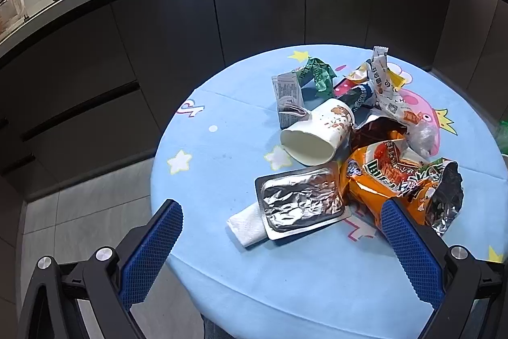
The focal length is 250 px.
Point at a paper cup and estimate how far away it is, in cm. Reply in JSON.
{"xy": [311, 140], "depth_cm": 27.9}
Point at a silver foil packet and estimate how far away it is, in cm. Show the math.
Pixel: (298, 201)
Edges: (260, 210), (338, 189)
Span in pixels = √((338 − 260)² + (210 − 189)²) = 81 px
True span ≈ 8.9 cm
Distance = focal length × true span ÷ span in pixels = 250 × 8.9 ÷ 81 = 27.5 cm
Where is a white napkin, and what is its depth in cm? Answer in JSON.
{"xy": [246, 225], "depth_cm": 24.0}
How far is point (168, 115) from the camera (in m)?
0.93
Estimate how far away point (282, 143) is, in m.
0.32
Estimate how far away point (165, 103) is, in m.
0.89
